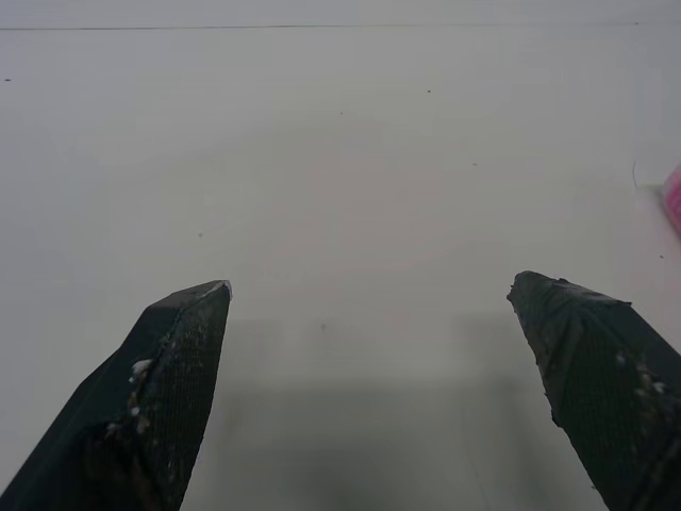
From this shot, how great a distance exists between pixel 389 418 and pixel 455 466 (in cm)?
1.8

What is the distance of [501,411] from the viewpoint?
0.099m

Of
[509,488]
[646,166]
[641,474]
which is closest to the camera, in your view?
[641,474]

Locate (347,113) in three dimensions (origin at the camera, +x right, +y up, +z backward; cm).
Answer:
(0.3, 6.1, -17.8)

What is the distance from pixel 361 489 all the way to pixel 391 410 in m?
0.019

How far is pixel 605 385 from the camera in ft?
0.224

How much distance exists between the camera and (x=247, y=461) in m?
0.091

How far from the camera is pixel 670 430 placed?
5.7 cm

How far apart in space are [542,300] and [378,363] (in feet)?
0.145

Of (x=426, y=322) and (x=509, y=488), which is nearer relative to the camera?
(x=509, y=488)

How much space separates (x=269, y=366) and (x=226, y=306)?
0.021 metres

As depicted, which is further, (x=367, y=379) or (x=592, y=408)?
(x=367, y=379)

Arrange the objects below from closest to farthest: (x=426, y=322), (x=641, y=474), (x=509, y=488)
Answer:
(x=641, y=474)
(x=509, y=488)
(x=426, y=322)

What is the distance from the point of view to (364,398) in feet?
0.346

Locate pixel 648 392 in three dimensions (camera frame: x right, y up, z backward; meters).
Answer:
(0.045, -0.020, -0.061)

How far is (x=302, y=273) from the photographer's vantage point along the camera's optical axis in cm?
12.9

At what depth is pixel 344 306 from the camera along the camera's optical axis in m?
0.122

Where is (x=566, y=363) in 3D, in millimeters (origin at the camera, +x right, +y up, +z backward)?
(43, -20, -79)

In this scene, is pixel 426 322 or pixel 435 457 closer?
pixel 435 457

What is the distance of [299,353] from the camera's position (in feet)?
0.368

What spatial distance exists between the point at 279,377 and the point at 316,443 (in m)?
0.019

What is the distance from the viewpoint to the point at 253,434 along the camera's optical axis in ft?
0.314

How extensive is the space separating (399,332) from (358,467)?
37 mm
